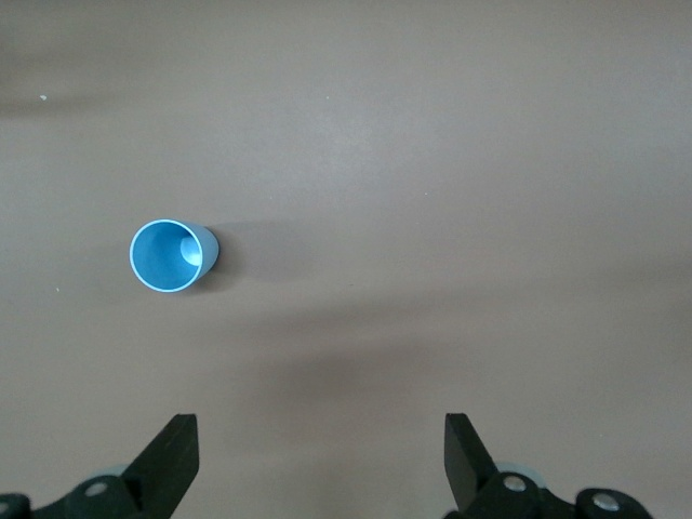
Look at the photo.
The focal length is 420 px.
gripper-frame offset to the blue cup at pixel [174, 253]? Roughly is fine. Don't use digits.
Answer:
left: twenty-two centimetres, then up: four centimetres, then forward: thirty-eight centimetres
